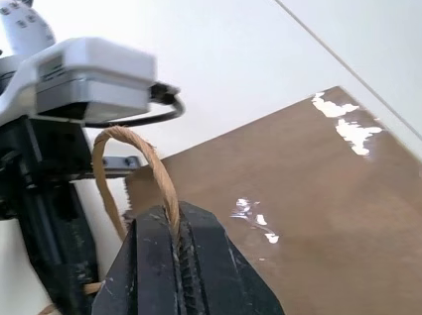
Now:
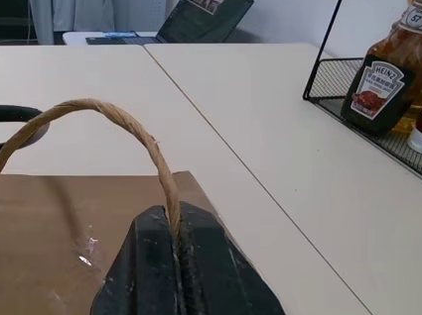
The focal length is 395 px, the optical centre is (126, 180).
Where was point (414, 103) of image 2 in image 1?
out of view
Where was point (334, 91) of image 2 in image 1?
out of view
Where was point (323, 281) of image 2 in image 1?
out of view
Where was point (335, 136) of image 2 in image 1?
out of view
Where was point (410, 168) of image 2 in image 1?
out of view
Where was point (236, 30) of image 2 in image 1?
out of view
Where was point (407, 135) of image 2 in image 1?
out of view
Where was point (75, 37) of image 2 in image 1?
out of view
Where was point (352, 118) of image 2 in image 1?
out of view
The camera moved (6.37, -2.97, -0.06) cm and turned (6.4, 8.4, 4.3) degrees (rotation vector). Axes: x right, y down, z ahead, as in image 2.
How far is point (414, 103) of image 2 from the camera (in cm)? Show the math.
In image 1: out of view, so can't triangulate
Depth ≈ 49.6 cm
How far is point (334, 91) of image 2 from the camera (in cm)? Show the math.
In image 1: out of view, so can't triangulate
Depth ≈ 62.7 cm
